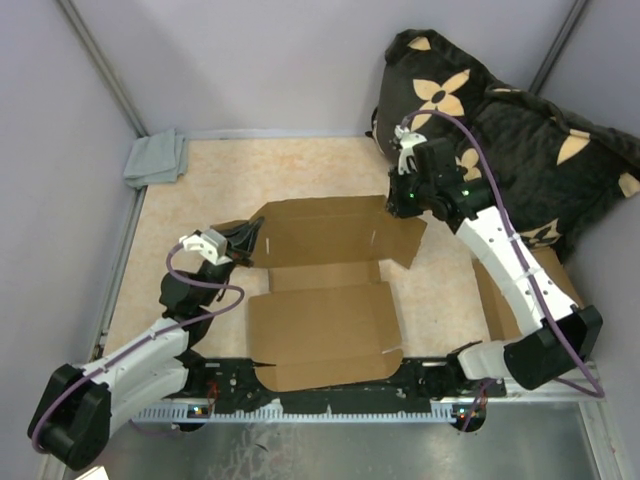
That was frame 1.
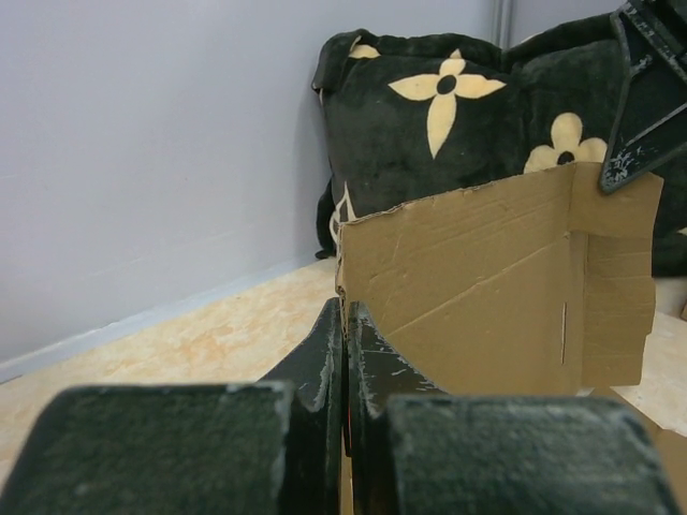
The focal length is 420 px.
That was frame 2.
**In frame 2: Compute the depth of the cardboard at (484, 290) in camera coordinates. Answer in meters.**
About 0.237 m

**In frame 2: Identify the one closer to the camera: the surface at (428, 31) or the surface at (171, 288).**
The surface at (171, 288)

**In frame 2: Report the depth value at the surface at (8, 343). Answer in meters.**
About 0.542 m

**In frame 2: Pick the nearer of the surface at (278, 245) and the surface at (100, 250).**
The surface at (100, 250)

